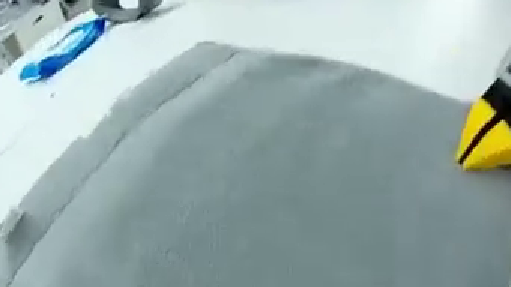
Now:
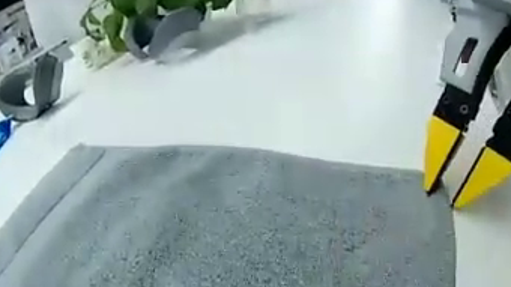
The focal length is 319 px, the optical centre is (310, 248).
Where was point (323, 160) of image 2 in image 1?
[429, 93]
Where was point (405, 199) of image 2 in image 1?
hidden
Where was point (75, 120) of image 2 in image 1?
[186, 24]
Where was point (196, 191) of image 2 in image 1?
[333, 91]
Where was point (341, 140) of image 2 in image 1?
[441, 83]
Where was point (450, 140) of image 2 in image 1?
moved
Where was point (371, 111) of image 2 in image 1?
[463, 69]
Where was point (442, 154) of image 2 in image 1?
moved
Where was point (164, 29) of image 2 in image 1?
out of view
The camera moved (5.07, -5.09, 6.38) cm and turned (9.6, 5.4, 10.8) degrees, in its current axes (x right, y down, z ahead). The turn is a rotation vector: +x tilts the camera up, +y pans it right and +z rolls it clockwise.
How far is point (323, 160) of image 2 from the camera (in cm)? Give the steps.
Same point in image 1: (429, 93)
Lens distortion: too large to triangulate
Depth by eye ≈ 21.9 cm
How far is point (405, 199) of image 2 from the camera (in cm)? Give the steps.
Same point in image 1: hidden, so can't triangulate
Depth by eye ≈ 19.4 cm
